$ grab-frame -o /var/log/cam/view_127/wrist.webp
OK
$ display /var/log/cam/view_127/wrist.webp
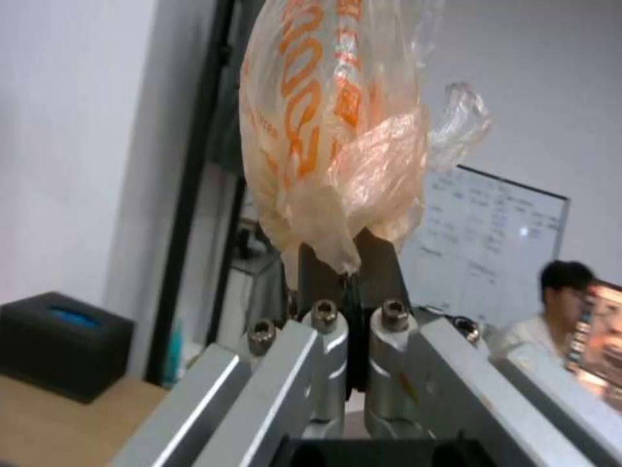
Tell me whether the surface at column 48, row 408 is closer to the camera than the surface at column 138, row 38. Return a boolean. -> True
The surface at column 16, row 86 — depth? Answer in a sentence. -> From the viewpoint of this photo, the surface at column 16, row 86 is 71 centimeters away.
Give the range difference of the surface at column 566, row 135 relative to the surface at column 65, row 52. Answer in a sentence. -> The depth of the surface at column 566, row 135 exceeds that of the surface at column 65, row 52 by 214 centimeters.
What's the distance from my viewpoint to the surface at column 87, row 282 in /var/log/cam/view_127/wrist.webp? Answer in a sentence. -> Relative to the camera, the surface at column 87, row 282 in /var/log/cam/view_127/wrist.webp sits at a depth of 72 centimeters.
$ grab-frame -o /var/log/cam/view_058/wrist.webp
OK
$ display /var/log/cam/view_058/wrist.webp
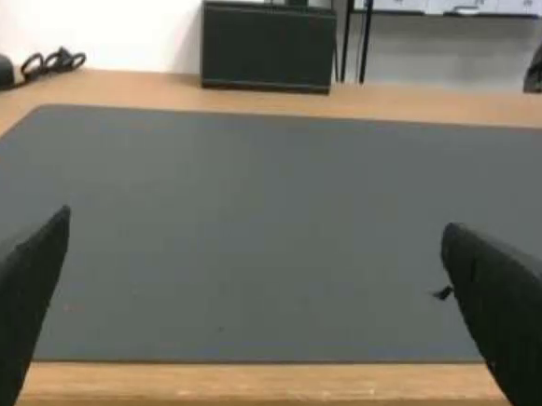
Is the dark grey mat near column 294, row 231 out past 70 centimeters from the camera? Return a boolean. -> False
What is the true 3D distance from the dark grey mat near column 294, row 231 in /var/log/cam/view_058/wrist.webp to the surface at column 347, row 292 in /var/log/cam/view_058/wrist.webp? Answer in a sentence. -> Measured in 3D, the distance from the dark grey mat near column 294, row 231 in /var/log/cam/view_058/wrist.webp to the surface at column 347, row 292 in /var/log/cam/view_058/wrist.webp is 7 centimeters.
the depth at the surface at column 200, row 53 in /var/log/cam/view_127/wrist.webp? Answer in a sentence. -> The depth of the surface at column 200, row 53 in /var/log/cam/view_127/wrist.webp is 92 centimeters.
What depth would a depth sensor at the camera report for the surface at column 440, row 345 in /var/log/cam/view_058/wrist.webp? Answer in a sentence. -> Measured from the camera, the surface at column 440, row 345 in /var/log/cam/view_058/wrist.webp is 24 centimeters away.
